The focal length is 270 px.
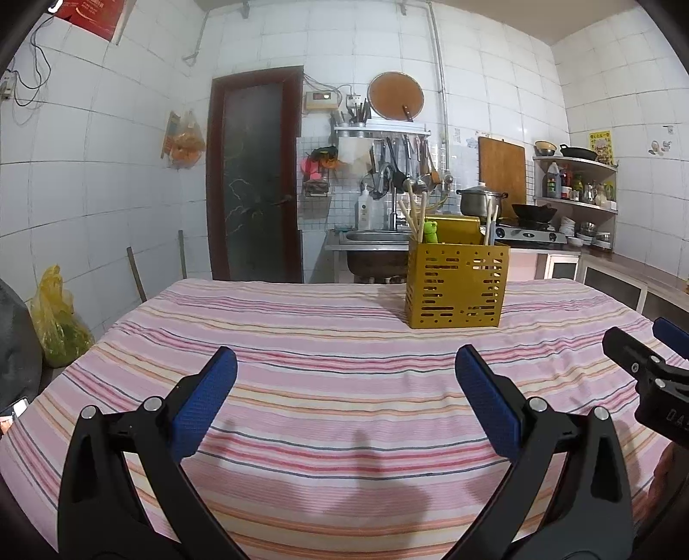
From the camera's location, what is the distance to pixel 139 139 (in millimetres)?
1025

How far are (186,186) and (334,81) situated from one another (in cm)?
122.1

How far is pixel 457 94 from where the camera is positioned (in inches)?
55.97

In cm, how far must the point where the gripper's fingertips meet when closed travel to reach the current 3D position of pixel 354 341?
21.9

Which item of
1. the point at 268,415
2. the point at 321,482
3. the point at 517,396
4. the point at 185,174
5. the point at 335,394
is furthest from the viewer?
the point at 185,174

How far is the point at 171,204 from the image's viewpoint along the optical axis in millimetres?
1473

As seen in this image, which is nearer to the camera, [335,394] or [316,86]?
[335,394]

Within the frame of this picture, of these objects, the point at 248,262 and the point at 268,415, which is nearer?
the point at 268,415

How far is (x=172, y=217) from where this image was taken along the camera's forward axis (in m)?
1.504

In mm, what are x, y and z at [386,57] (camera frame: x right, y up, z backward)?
(286, 1471, -1345)

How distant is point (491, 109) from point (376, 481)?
2152 millimetres

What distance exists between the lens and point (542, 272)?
119.4 centimetres

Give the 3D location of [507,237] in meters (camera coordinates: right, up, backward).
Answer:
(0.834, 0.189, -1.174)

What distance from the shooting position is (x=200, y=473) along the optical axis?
0.442 ft

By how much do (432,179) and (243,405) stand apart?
5.285ft

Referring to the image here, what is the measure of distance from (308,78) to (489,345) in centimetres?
178.9

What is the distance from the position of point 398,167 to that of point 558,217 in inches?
55.58

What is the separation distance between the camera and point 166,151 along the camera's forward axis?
4.270 ft

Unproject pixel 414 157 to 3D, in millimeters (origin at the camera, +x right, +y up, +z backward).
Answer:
(428, 718, -1486)

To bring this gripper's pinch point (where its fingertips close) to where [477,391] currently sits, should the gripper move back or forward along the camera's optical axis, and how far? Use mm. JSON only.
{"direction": "back", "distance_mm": 47}

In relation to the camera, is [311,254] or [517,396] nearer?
[517,396]

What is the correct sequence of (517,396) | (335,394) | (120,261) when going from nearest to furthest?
(517,396) < (335,394) < (120,261)

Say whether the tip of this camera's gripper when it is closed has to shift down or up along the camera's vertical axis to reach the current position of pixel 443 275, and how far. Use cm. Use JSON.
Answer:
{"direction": "up", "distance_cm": 3.3}

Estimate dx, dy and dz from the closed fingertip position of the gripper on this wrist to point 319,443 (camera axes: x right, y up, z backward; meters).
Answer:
(-0.020, -0.101, -0.052)

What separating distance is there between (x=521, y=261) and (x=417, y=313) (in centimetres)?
118.9

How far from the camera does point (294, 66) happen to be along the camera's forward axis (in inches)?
53.04

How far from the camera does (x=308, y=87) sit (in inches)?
54.91
